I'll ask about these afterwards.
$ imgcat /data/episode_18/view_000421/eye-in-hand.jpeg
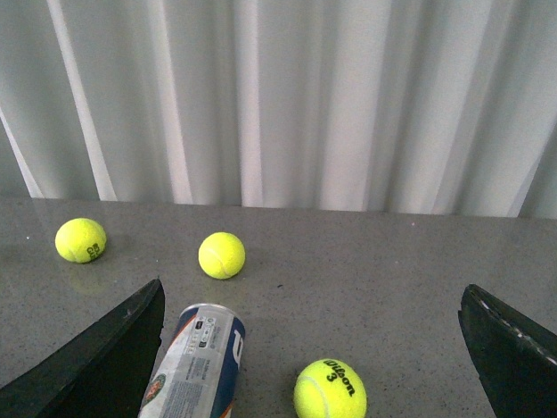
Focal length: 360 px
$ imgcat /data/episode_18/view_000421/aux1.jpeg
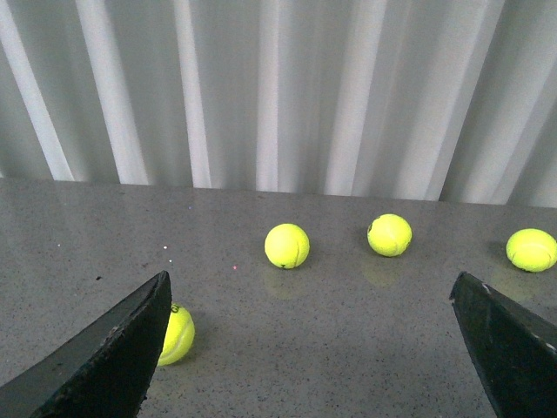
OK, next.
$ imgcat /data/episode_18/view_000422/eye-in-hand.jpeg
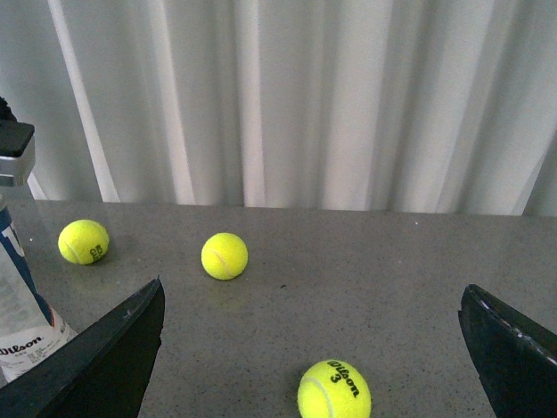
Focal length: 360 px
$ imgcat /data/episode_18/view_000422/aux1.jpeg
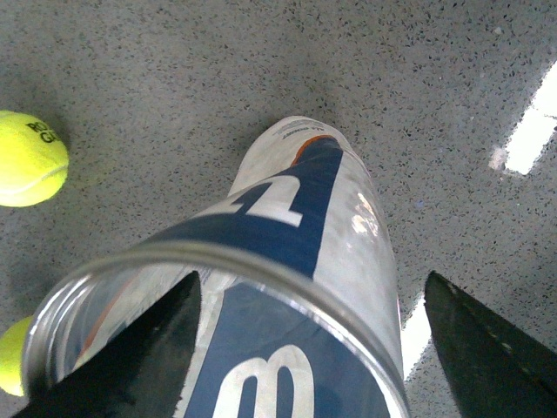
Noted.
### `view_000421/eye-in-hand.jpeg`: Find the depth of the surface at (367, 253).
The camera sees the surface at (367, 253) at a depth of 60.2 centimeters.

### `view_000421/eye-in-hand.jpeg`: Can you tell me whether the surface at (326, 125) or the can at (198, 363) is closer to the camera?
In the depth comparison of the surface at (326, 125) and the can at (198, 363), the closer one is the can at (198, 363).

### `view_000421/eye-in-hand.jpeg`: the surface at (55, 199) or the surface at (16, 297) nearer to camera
Out of the surface at (55, 199) and the surface at (16, 297), closest to the camera is the surface at (16, 297).

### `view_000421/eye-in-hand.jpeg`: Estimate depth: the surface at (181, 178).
Seen from the camera, the surface at (181, 178) lies at a depth of 71.6 centimeters.

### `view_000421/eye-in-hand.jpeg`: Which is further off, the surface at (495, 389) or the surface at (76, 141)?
Between the surface at (495, 389) and the surface at (76, 141), the one lying at greater depth is the surface at (76, 141).

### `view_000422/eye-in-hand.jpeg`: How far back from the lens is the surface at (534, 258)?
The picture puts the surface at (534, 258) at a depth of 58.8 centimeters.

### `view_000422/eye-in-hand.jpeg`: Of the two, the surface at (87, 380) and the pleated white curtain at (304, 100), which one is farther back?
Depth comparison of the surface at (87, 380) and the pleated white curtain at (304, 100): the farther is the pleated white curtain at (304, 100).

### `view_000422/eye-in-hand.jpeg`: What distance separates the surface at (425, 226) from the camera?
The distance between the lens and the surface at (425, 226) is 67.8 centimeters.

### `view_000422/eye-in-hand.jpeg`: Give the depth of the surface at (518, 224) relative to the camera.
Relative to the camera, the surface at (518, 224) sits at a depth of 68.2 centimeters.

